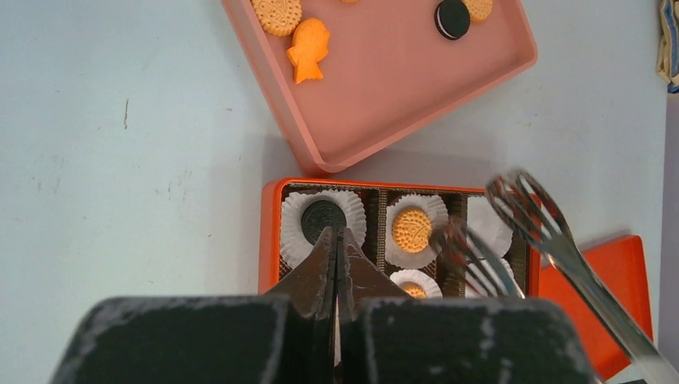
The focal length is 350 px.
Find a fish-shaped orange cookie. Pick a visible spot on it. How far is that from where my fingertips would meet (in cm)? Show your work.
Where the fingertips would meet: at (337, 234), depth ≈ 14.9 cm
Fish-shaped orange cookie: at (307, 51), depth ≈ 32.0 cm
Ahead = object depth − fingertip depth = 32.0 − 14.9 = 17.1 cm
Right of the fingertips ≈ -3.0 cm
Down from the fingertips ≈ -15.0 cm
Total distance = √(ahead² + right² + down²) = √(17.1² + (-3.0)² + (-15.0)²) = 22.9 cm
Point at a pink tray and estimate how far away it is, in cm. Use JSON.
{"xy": [403, 75], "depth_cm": 38.5}
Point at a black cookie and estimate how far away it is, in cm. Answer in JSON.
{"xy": [451, 15], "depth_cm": 39.6}
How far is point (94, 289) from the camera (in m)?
0.274
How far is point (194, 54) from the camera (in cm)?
30.8
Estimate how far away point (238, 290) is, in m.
0.320
